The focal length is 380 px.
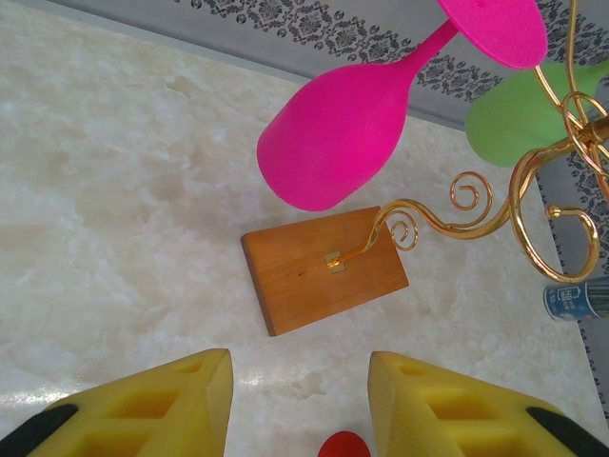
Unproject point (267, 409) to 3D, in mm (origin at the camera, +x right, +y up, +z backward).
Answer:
(-32, -191, -399)

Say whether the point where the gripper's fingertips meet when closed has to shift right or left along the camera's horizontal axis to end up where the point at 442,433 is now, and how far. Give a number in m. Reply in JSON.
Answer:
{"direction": "right", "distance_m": 0.021}

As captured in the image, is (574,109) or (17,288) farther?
(17,288)

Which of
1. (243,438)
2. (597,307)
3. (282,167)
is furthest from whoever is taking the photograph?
(597,307)

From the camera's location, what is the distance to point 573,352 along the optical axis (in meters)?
0.670

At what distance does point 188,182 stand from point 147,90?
126mm

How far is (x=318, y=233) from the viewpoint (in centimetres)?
47.3

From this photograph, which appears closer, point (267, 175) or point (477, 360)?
point (267, 175)

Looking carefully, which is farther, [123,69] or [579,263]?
[579,263]

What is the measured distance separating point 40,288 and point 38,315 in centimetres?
2.4

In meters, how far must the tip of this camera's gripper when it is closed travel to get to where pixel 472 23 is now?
0.146

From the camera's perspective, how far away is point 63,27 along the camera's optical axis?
1.401 feet

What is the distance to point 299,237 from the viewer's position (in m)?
0.458

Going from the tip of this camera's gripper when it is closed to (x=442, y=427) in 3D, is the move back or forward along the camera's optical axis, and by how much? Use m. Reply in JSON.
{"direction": "back", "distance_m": 0.035}

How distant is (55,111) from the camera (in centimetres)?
39.5

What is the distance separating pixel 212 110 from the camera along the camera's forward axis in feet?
1.584

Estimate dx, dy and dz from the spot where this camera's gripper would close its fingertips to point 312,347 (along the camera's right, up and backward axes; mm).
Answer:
(16, -103, -351)

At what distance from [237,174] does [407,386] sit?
423mm

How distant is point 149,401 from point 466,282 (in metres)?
0.609

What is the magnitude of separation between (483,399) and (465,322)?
56.2cm

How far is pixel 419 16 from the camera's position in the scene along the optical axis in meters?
0.516

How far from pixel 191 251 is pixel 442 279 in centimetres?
38.2

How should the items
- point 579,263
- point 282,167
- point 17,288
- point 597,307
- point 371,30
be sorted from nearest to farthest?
point 282,167 → point 17,288 → point 371,30 → point 597,307 → point 579,263

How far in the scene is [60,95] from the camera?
40.2cm

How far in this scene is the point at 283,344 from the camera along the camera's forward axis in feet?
1.410

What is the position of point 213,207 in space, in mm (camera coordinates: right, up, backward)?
(-100, 29, -443)

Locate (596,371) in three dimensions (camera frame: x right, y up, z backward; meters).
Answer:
(0.555, -0.261, -0.689)
